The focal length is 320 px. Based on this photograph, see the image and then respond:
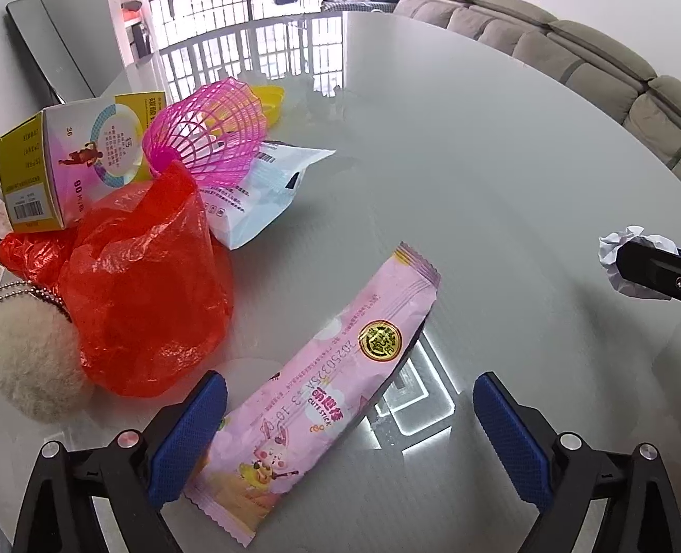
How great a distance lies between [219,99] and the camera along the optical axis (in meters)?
0.122

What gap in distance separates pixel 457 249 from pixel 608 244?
85 millimetres

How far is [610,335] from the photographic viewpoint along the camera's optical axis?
0.410 ft

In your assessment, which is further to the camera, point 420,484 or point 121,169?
point 121,169

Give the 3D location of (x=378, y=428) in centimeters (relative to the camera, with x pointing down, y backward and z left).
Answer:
(5.6, -10.8, -1.4)

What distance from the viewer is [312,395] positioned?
9.3 centimetres

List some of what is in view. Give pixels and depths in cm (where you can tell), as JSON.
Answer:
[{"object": "worktop", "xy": [480, 172], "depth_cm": 20.4}, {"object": "yellow box", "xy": [37, 172]}, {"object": "pompom", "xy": [32, 364]}, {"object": "pink snack wrapper", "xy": [320, 395], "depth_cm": 9.4}]

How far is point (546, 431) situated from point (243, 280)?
0.455 feet

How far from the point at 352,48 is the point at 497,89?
24.6 cm

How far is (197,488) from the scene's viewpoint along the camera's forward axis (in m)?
0.081

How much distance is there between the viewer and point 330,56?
39.0 centimetres

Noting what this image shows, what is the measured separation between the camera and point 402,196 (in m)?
0.184

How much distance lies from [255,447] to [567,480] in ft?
0.282

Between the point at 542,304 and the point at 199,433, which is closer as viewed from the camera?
the point at 199,433

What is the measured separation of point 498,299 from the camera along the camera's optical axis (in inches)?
5.53

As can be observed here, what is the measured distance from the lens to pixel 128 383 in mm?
93

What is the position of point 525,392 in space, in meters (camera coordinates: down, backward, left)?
(0.049, -0.112, -0.078)

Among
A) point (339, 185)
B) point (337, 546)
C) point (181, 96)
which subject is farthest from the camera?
point (181, 96)
